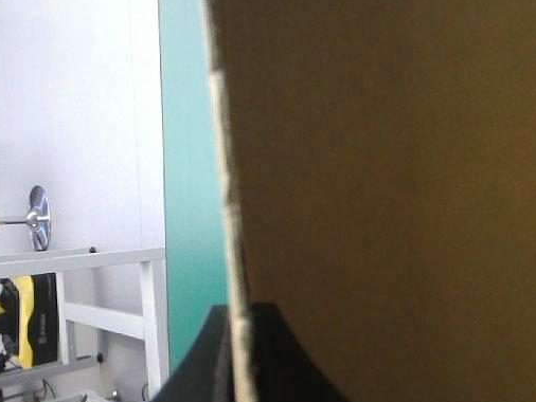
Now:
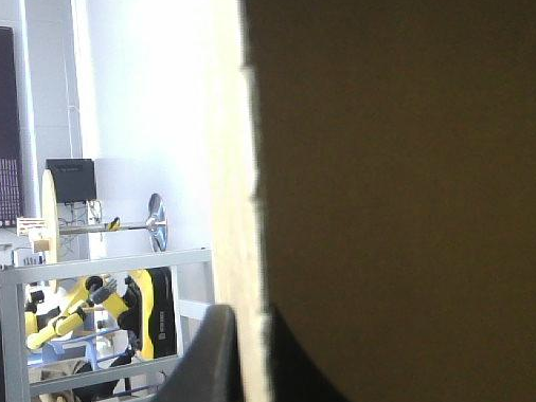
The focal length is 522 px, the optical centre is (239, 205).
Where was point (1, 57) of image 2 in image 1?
out of view
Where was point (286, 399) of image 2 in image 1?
on the gripper
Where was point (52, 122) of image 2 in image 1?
out of view
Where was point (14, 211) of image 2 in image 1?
out of view
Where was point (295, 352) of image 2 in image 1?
on the gripper
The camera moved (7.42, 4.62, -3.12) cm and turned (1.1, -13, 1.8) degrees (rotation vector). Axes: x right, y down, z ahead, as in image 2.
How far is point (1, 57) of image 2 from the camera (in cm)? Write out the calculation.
In image 1: out of view, so can't triangulate
Estimated depth ≈ 443.3 cm
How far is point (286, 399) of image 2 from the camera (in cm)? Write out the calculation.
In image 1: it moves with the camera, so can't triangulate
Estimated depth ≈ 7.8 cm
